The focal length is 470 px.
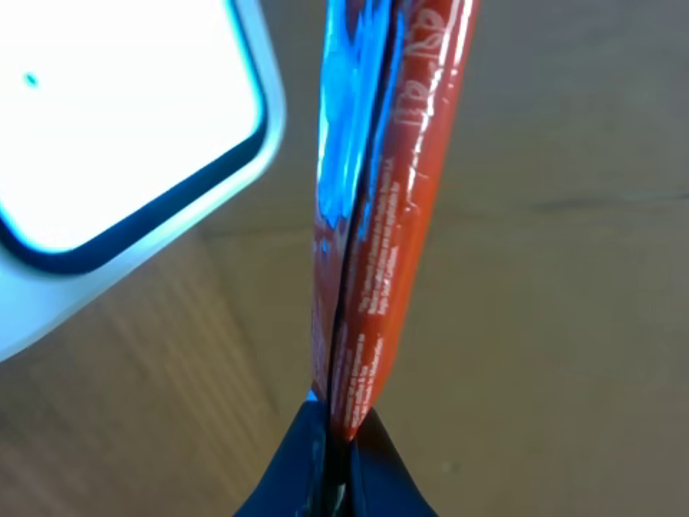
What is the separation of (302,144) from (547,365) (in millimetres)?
173

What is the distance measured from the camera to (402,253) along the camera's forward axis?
0.075 m

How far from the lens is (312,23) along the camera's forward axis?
0.603 ft

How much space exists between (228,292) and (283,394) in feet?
0.278

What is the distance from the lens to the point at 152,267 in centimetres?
21.1

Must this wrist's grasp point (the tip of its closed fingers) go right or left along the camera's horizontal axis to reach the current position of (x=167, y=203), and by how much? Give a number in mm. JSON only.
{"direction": "left", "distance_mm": 44}

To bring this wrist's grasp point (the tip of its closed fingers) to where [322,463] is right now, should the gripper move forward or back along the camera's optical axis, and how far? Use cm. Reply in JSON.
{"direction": "back", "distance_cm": 2.4}

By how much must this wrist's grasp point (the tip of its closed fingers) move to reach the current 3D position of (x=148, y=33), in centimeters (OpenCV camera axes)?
(-4.7, -8.8, 1.5)

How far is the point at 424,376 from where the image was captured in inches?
10.89

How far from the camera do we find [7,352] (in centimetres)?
9.5

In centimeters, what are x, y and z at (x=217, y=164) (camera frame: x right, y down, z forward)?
(-3.4, -2.5, 12.6)

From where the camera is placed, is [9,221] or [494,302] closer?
[9,221]

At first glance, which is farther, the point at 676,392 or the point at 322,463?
the point at 676,392

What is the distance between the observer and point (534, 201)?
0.205 m

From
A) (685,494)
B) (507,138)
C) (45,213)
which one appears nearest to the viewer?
(45,213)

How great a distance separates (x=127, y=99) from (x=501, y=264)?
0.582 feet

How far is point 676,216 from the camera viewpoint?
0.193 meters

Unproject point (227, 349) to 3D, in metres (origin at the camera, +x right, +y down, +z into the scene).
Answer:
(-0.065, 0.051, 0.260)

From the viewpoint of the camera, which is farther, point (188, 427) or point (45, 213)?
point (188, 427)

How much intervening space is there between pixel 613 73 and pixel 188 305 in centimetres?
21.0

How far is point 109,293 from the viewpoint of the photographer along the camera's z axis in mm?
188

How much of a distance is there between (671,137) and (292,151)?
15.6 centimetres

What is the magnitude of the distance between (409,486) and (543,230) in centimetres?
17.6

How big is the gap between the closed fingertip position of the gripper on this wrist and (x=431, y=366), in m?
0.186

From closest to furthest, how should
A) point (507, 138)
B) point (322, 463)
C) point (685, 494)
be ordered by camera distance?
point (322, 463)
point (507, 138)
point (685, 494)

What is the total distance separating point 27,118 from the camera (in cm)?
9.3

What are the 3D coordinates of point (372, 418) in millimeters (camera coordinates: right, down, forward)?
(5, 28, 82)
